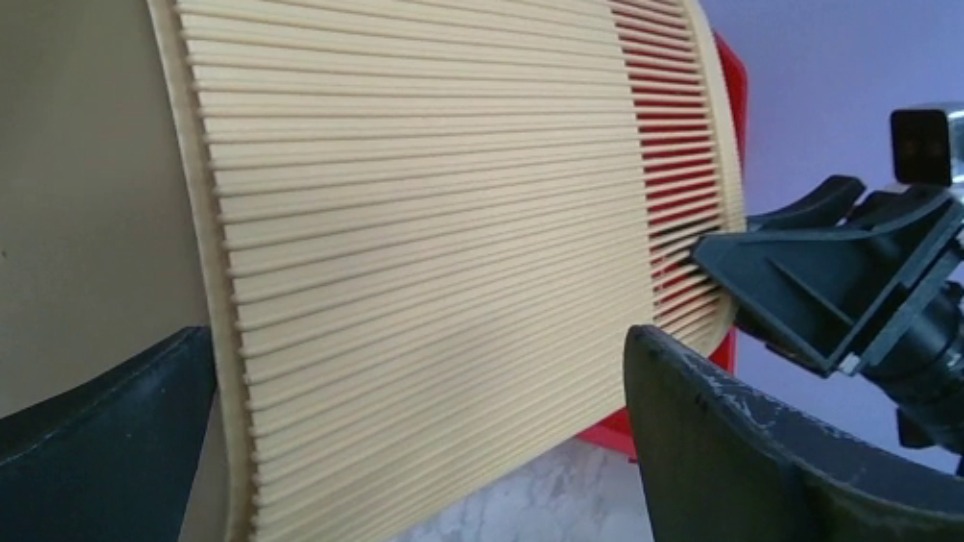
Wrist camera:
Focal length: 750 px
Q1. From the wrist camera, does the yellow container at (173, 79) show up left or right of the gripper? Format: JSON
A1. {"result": "left"}

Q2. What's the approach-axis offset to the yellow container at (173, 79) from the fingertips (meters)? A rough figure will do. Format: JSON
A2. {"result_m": 0.05}

